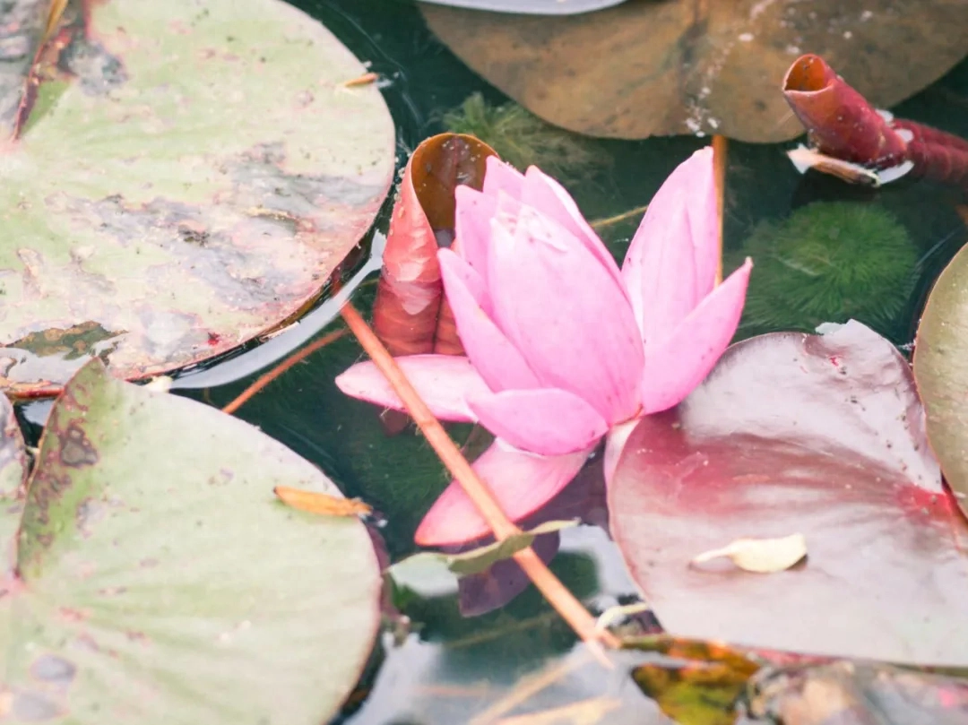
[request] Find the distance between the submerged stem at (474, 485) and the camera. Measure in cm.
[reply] Maybe 35.5 cm.
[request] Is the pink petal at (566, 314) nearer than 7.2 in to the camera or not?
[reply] Nope
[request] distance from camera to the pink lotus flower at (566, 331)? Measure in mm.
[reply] I'd say 328 mm.
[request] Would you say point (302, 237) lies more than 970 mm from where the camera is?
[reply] Nope
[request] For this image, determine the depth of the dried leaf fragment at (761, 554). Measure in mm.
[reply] The camera is 319 mm from the dried leaf fragment at (761, 554).
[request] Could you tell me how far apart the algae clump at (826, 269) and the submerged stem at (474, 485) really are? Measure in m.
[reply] Best guess: 0.168 m.
